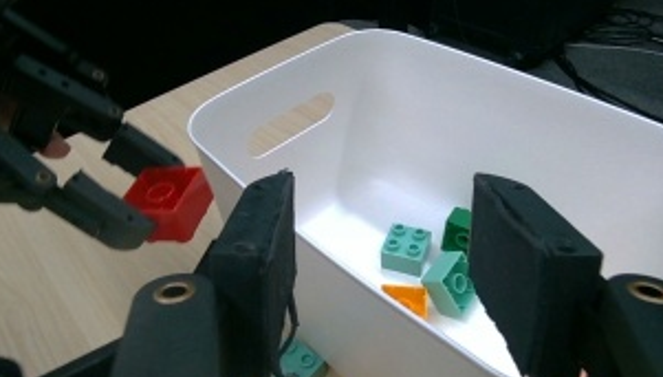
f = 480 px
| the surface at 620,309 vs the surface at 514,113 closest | the surface at 620,309 |
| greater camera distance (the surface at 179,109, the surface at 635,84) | the surface at 635,84 |
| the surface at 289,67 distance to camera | 333 millimeters |
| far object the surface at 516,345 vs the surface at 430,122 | the surface at 430,122 |
